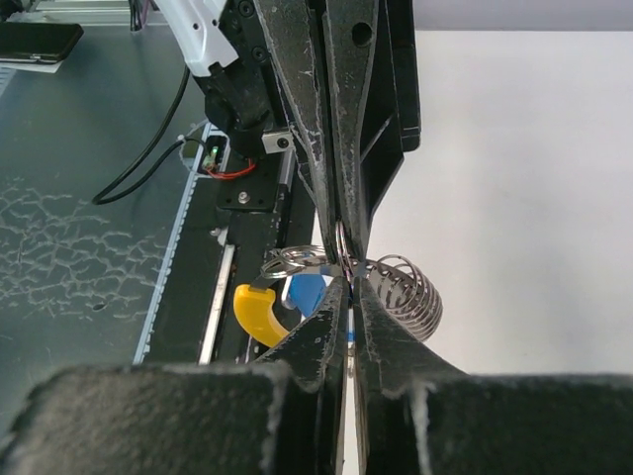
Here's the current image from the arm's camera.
(1) In this photo, does pixel (x=144, y=164) lie less than 30 centimeters from the point the shot was taken from? Answer yes or no.
Solution: no
(2) In this photo, does pixel (x=409, y=210) lie less than 29 centimeters from the point the shot was taken from? Answer yes or no.
Solution: no
(3) In this photo, does pixel (x=26, y=106) lie less than 29 centimeters from the point the shot was taken from? Answer yes or no.
Solution: no
(4) In this photo, does pixel (x=329, y=417) lie less than 2.6 centimeters from the point the shot was taken from? Answer yes or no.
Solution: no
(5) In this photo, does pixel (x=141, y=275) lie less than 77 centimeters from the point the shot was taken from? Answer yes or no.
Solution: yes
(6) In this photo, does pixel (x=316, y=372) lie less than 10 centimeters from the point the shot was taken from? Answer yes or no.
Solution: yes
(7) So how far away from us is pixel (x=162, y=295) in this picture? Roughly is fine. Answer in a sentence.
Solution: I'd say 49 centimeters.
